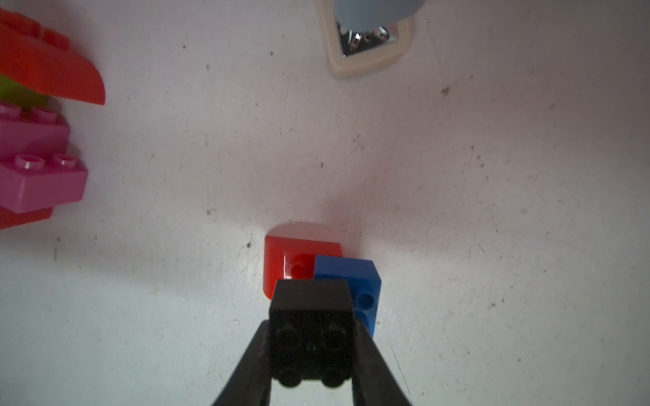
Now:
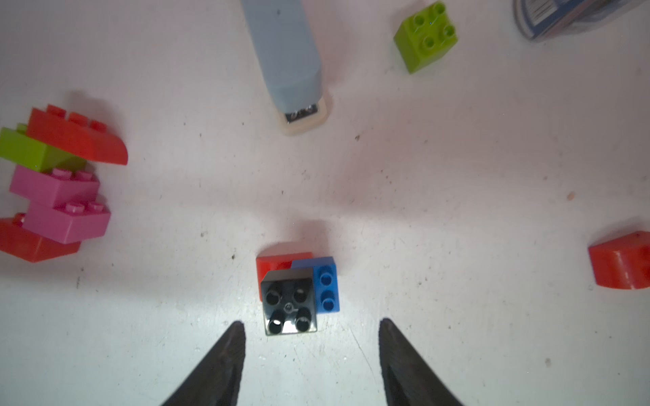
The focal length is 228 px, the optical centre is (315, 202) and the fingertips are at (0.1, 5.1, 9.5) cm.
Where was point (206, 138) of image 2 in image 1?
[216, 74]
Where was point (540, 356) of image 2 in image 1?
out of view
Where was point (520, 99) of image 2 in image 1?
out of view
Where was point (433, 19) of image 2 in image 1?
out of view
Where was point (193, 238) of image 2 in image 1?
[197, 215]
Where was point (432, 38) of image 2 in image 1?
out of view
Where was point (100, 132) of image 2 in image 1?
[60, 49]
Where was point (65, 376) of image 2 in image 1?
[53, 354]
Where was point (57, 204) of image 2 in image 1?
[3, 156]
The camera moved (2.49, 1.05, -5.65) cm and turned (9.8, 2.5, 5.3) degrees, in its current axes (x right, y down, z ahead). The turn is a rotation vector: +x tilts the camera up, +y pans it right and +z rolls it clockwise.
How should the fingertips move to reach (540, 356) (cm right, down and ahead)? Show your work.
Match in image 1: out of view, so can't triangulate
Depth: about 20.2 cm
Right of the camera: about 20.1 cm
Down from the camera: about 12.7 cm
From the fingertips = (right, down, depth) - fingertips = (20.1, 12.7, 20.2) - (0.1, 5.1, 9.5) = (20.0, 7.6, 10.7) cm
If I closed now, would that point be between the fingertips? no
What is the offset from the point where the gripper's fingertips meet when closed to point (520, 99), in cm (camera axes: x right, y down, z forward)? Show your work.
Match in image 1: out of view, so can't triangulate
Depth: about 19.3 cm
Right of the camera: about 17.5 cm
Down from the camera: about -8.2 cm
From the fingertips = (right, down, depth) - fingertips = (17.5, -8.2, 19.3) - (0.1, 5.1, 9.5) = (17.4, -13.3, 9.8) cm
If I closed now, would that point be between the fingertips? no
